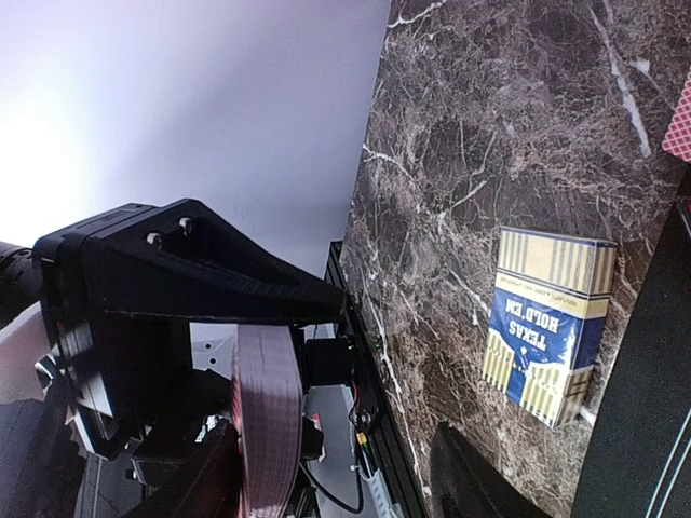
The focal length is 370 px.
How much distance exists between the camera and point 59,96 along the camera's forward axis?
1.237 feet

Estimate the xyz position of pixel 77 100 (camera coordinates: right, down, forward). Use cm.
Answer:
(-35.3, -21.7, 38.8)

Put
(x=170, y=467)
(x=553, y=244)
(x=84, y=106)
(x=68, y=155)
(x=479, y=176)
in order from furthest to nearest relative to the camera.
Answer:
(x=68, y=155), (x=84, y=106), (x=479, y=176), (x=553, y=244), (x=170, y=467)

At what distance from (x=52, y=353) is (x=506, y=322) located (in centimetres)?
21.1

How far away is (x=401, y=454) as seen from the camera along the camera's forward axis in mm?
340

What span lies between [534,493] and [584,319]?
0.377 ft

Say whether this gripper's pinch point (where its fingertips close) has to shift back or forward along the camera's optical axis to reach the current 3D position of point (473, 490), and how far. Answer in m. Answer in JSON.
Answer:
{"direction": "back", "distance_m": 0.030}

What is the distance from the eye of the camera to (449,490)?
0.078 meters

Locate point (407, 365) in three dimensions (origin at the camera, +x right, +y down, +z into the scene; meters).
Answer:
(0.069, 0.101, 0.340)

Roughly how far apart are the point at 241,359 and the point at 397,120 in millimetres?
339

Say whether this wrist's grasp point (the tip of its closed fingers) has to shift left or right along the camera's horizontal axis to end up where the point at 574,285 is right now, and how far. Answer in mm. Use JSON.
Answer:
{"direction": "right", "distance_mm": 104}

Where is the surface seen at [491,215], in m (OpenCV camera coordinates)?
(0.102, -0.029, 0.227)

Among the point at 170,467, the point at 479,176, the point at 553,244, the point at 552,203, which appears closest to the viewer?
the point at 170,467

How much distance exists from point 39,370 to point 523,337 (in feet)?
0.722

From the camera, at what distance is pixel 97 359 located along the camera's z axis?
0.100m

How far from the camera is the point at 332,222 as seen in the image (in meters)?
0.584

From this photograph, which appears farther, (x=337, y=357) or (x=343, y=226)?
(x=343, y=226)

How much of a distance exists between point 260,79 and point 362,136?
0.164m

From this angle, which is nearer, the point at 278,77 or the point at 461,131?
the point at 461,131

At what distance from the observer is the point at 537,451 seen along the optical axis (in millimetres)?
170

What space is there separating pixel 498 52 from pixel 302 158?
344 mm

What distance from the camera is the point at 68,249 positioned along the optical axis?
9.0 cm

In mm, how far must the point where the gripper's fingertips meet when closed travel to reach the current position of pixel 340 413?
477

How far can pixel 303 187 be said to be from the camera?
54.0 cm

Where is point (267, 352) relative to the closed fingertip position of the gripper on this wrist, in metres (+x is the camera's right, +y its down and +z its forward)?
(-0.019, -0.027, 0.002)

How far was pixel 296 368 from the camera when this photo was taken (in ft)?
0.298
